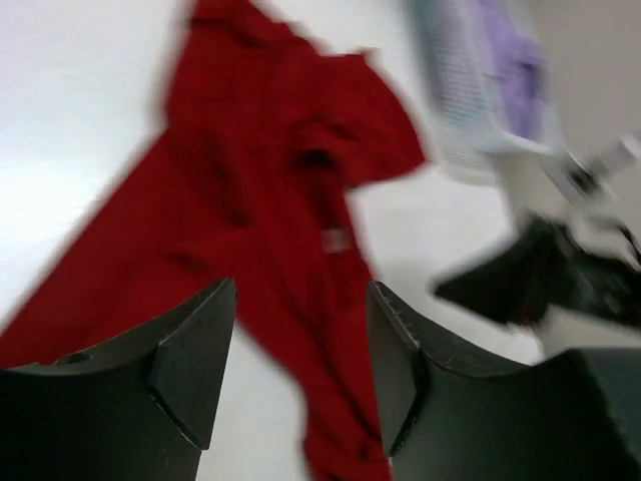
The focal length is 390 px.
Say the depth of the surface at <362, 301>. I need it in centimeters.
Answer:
43.1 cm
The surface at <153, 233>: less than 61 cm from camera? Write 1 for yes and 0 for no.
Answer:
1
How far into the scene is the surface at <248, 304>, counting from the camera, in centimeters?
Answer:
34.3 cm
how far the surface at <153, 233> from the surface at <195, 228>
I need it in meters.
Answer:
0.035 m
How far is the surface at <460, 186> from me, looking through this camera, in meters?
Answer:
0.660 m
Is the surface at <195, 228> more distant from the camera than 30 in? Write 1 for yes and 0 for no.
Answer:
0
